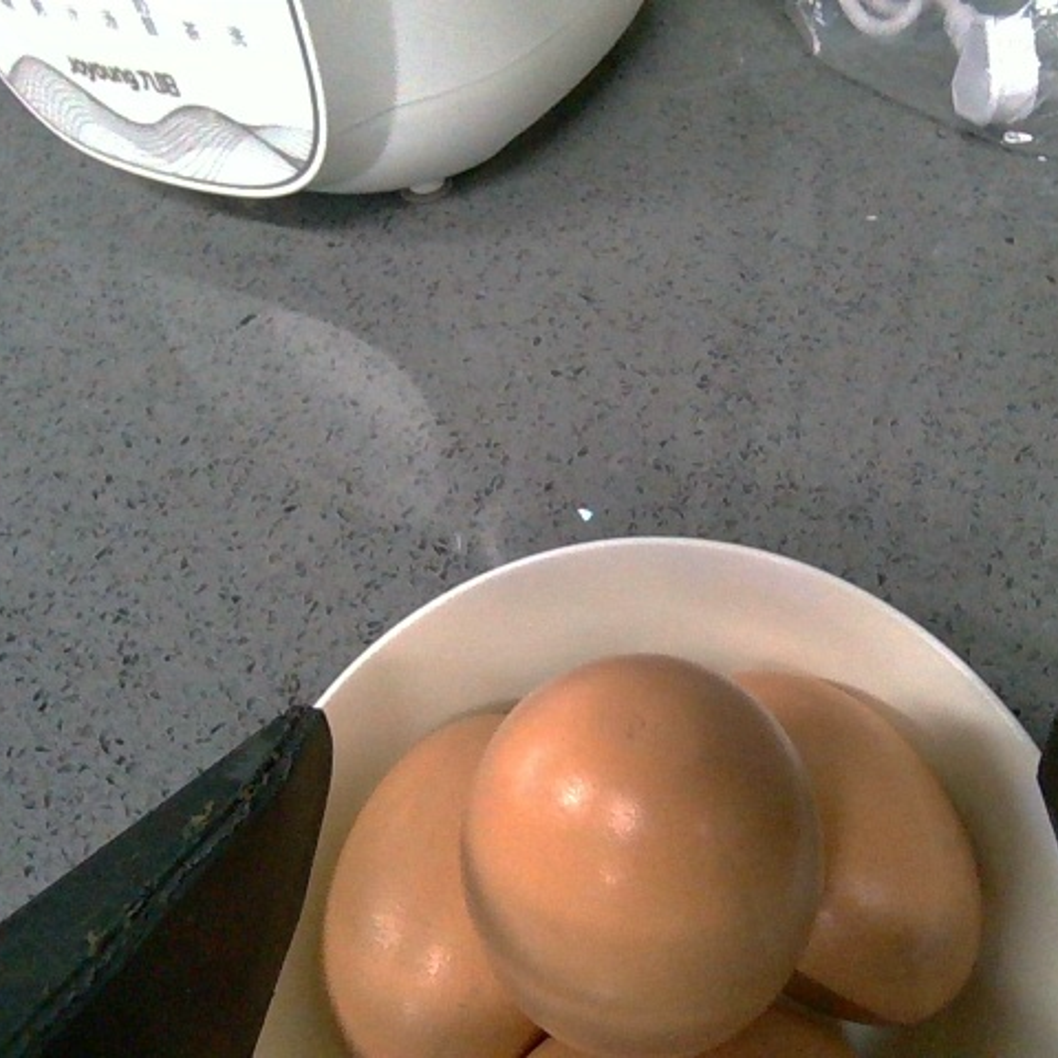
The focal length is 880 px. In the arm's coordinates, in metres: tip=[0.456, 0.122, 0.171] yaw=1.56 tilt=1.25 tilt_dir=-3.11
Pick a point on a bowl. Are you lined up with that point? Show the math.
Bowl: at (728, 607)
Where the gripper would land if lowered straight down: (669, 735)
Offset right in the picture: about 0.011 m
Offset up in the picture: about 0.040 m
Picture right, in the arm's axes = (cos(yaw), sin(yaw)) = (cos(1.56), sin(1.56)) = (0.011, 1.000)
Picture up, in the arm's axes = (-sin(yaw), cos(yaw)) = (-1.000, 0.011)
Move = offset right * picture right + offset up * picture up = 0.011 * (0.011, 1.000) + 0.040 * (-1.000, 0.011) = (-0.040, 0.011) m
Goal = tip + move = (0.456, 0.122) + (-0.040, 0.011) = (0.416, 0.133) m
Length of the move = sqrt((-0.040)^2 + 0.011^2) = 0.041 m
Lined up (within 0.02 m)? 0.041 >= 0.02, so no
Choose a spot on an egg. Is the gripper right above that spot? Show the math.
Egg: at (640, 825)
Where the gripper would land if lowered straight down: (669, 735)
Offset right in the picture: about -0.003 m
Offset up in the picture: about -0.013 m
Picture right, in the arm's axes = (cos(yaw), sin(yaw)) = (cos(1.56), sin(1.56)) = (0.011, 1.000)
Picture up, in the arm's axes = (-sin(yaw), cos(yaw)) = (-1.000, 0.011)
Move = offset right * picture right + offset up * picture up = -0.003 * (0.011, 1.000) + (-0.013) * (-1.000, 0.011) = (0.013, -0.003) m
Goal = tip + move = (0.456, 0.122) + (0.013, -0.003) = (0.469, 0.119) m
Length of the move = sqrt(0.013^2 + (-0.003)^2) = 0.013 m
Lined up (within 0.02 m)? 0.013 < 0.02, so yes
